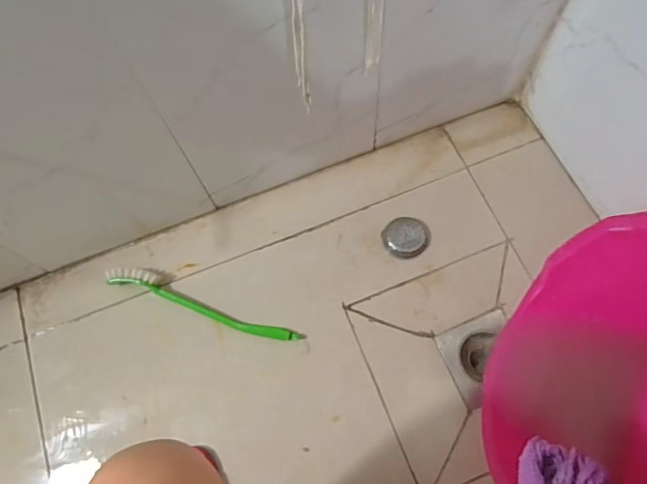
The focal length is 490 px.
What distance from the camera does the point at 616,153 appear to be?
0.764 meters

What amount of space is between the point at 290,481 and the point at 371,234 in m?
0.414

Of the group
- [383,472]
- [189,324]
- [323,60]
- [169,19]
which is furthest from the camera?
[189,324]

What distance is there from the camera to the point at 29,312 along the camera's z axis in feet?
2.762

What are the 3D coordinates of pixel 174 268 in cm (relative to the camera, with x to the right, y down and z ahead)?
(-25.5, 4.5, 84.9)

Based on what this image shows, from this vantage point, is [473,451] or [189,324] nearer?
[473,451]

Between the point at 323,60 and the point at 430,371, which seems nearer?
the point at 323,60

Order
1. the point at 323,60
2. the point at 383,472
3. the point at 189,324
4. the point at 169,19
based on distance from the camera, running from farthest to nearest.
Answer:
the point at 189,324 > the point at 383,472 > the point at 323,60 > the point at 169,19

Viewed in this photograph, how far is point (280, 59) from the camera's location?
24.21 inches

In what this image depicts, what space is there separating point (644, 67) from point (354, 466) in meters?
0.682

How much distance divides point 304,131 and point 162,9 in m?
0.308

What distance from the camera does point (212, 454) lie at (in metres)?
0.741

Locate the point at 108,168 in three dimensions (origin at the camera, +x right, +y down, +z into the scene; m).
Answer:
(-0.299, -0.102, 0.687)

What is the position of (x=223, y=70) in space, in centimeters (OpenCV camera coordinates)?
(-12.3, -21.1, 60.8)

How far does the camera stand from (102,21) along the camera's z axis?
482 millimetres

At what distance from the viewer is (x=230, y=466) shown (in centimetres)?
73.5

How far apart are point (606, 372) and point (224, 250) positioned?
63.8cm

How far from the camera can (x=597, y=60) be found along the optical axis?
0.720m

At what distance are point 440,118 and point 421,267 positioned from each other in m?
0.283

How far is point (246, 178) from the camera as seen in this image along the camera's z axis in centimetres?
85.0

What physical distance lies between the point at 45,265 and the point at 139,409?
30.1 centimetres

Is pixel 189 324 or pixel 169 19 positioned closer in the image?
pixel 169 19

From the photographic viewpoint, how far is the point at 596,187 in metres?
0.838
